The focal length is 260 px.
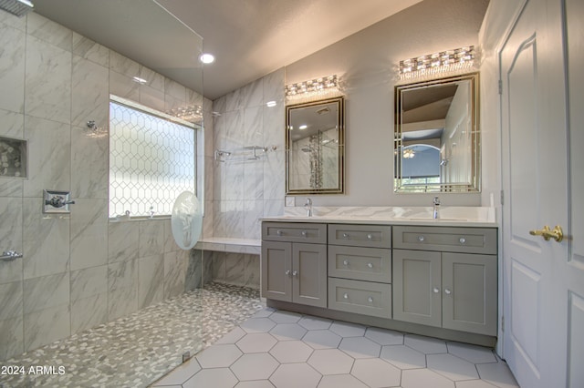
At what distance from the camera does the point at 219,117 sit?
3.48 m

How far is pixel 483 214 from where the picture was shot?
2.08 meters

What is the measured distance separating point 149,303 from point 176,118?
190 cm

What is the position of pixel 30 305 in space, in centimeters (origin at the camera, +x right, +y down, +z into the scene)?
(-176, 75, 175)

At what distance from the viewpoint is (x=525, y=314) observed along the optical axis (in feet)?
4.37

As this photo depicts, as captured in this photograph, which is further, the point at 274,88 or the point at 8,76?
the point at 274,88

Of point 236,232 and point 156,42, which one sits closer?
point 156,42

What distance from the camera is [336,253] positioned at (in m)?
2.20

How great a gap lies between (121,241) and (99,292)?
429 millimetres

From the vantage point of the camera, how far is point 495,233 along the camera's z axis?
1.74 m

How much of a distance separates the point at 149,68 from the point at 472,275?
10.7ft

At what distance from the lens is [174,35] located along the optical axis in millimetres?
2207

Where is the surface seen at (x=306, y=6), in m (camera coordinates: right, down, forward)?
(0.12, -1.55, 2.16)

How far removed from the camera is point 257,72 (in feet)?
9.99

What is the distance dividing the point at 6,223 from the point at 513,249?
310cm

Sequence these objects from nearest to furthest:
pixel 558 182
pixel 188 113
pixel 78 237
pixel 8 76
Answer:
1. pixel 558 182
2. pixel 8 76
3. pixel 78 237
4. pixel 188 113

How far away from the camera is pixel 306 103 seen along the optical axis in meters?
2.92

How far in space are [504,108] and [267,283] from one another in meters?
2.25

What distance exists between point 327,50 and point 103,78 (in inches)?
84.5

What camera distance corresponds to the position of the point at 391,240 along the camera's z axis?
2006 millimetres

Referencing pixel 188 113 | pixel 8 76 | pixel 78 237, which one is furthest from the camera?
pixel 188 113

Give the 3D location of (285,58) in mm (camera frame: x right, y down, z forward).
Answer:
(-76, -1501, 2883)

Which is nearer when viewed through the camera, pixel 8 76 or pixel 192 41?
pixel 8 76
